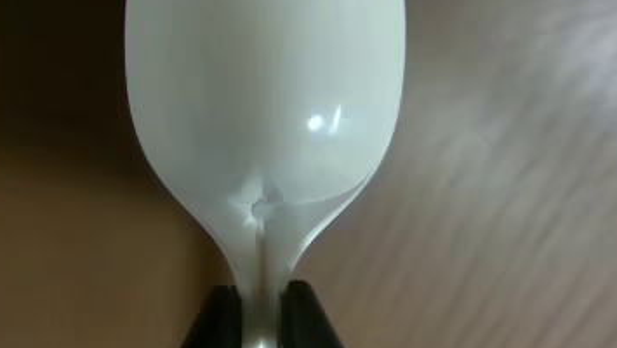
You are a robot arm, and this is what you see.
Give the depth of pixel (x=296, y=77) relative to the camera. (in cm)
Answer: 7.9 cm
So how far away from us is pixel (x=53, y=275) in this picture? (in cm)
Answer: 12.2 cm
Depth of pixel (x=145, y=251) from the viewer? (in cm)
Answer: 11.9 cm
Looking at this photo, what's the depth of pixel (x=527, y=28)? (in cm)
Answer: 9.4 cm
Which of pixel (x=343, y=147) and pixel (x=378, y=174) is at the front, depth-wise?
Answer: pixel (x=343, y=147)
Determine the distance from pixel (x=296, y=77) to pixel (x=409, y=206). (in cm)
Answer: 4.5 cm
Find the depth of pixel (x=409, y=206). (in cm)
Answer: 11.3 cm
